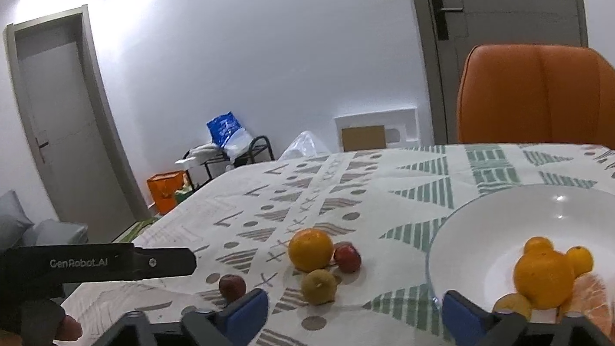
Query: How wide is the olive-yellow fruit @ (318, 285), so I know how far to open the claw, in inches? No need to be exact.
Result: 1 in.
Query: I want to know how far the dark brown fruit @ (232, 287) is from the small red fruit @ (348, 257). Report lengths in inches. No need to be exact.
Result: 4 in.
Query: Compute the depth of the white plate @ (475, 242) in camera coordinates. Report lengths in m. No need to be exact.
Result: 0.25 m.
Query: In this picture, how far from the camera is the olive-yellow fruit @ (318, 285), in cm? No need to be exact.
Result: 24 cm.
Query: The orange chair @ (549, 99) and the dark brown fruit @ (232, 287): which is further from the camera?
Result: The orange chair.
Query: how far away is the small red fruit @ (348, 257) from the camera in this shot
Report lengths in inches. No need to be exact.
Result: 11 in.
